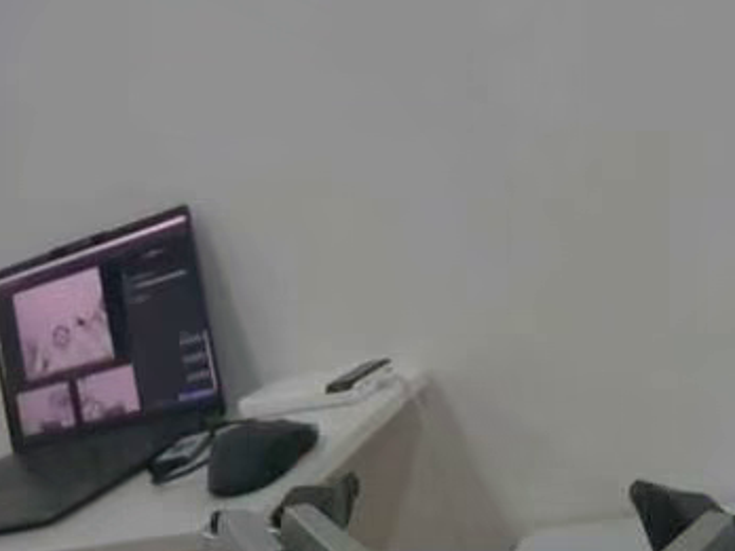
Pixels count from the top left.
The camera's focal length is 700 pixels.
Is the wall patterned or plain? The wall is plain, with no pattern on it.
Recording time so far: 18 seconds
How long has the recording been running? The recording has been running for 18 seconds.
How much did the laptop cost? I can't tell what the laptop cost from the photo.
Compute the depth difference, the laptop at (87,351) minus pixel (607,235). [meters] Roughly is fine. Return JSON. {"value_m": 0.28}
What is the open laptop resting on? The laptop is resting on a white desk.
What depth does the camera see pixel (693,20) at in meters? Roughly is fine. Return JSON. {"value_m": 0.61}
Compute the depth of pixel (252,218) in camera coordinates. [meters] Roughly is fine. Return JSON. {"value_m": 0.85}
